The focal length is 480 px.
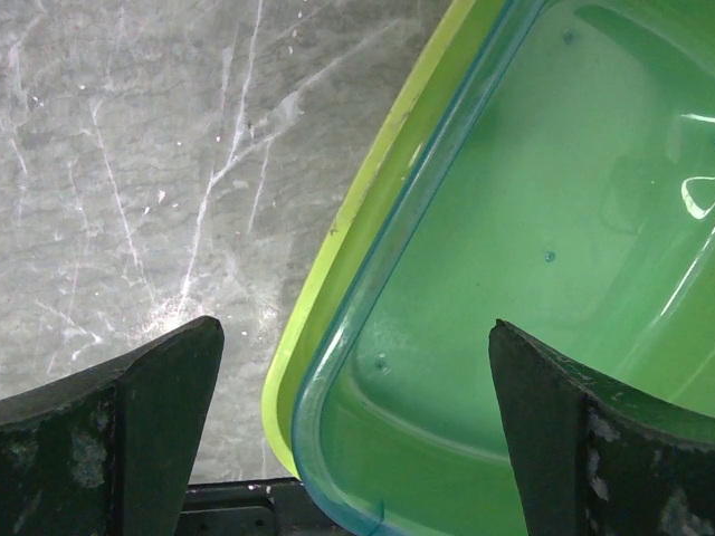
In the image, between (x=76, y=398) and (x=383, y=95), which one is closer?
(x=76, y=398)

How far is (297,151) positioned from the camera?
0.974 feet

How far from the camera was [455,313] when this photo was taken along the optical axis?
32.9 centimetres

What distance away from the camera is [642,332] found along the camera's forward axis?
13.59 inches

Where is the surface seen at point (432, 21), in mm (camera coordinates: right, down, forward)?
(45, -146, 283)

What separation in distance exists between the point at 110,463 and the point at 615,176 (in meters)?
0.324

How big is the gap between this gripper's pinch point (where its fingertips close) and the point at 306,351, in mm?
93

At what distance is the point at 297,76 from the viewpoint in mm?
285

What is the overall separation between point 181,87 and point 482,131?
180mm

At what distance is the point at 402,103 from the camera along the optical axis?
217mm

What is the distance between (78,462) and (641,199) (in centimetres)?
34.5

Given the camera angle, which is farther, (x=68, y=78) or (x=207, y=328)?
(x=68, y=78)

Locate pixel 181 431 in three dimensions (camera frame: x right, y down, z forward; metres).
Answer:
(-0.043, 0.040, 0.119)

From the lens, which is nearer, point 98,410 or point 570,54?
point 98,410

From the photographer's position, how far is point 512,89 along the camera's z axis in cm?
29.0

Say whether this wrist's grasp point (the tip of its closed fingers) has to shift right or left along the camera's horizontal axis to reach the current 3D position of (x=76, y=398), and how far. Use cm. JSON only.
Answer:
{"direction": "left", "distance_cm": 4.7}

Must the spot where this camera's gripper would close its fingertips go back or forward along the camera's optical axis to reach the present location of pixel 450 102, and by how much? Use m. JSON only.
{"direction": "forward", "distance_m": 0.060}

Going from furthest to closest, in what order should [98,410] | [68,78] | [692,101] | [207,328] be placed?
[692,101] > [68,78] > [207,328] > [98,410]

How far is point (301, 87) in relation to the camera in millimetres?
287

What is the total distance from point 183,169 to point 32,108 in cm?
8.7

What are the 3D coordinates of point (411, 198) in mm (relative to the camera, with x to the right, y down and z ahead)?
(25, -31, 217)

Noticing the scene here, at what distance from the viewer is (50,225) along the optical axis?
0.970ft

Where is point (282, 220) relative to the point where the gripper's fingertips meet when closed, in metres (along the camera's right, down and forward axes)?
(-0.046, -0.048, 0.158)

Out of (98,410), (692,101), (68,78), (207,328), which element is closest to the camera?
(98,410)

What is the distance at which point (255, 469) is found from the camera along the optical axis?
13.99 inches

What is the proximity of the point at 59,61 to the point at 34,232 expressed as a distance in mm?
101
